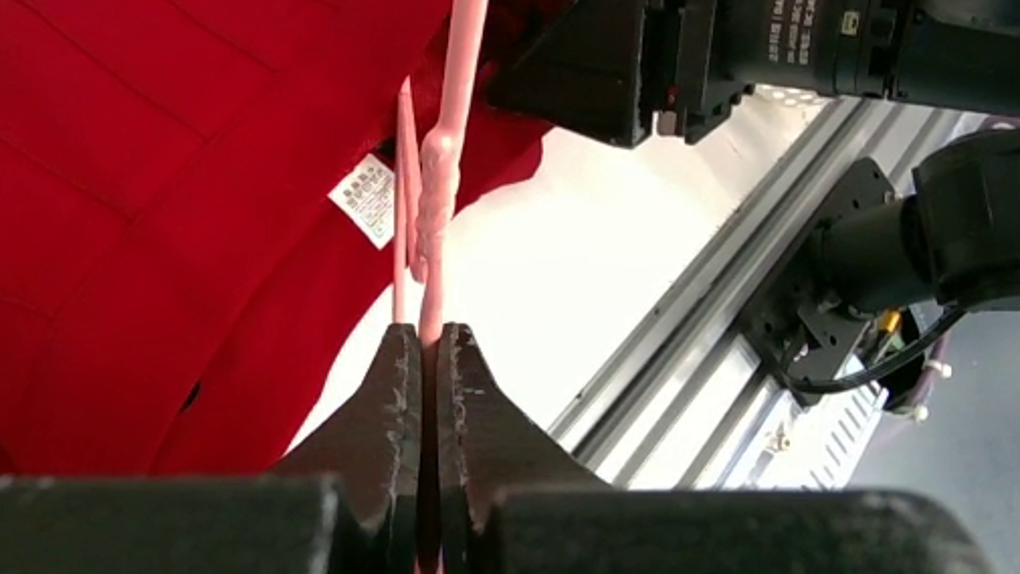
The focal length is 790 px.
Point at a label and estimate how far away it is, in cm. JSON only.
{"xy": [364, 193], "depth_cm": 31.9}
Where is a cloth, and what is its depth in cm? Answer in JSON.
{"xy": [104, 35], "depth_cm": 27.9}
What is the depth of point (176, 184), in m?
0.27
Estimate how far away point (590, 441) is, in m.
0.39
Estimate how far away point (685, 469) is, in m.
0.41
